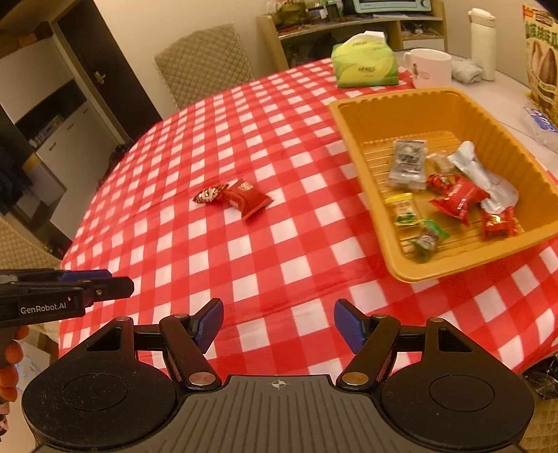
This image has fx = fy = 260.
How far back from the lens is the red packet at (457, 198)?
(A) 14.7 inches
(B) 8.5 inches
(B)
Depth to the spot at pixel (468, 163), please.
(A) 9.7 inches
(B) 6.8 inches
(A)
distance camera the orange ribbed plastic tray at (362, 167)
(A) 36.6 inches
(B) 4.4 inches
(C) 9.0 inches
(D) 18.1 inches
(C)
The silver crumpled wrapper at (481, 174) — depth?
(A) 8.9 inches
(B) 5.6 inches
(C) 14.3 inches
(A)
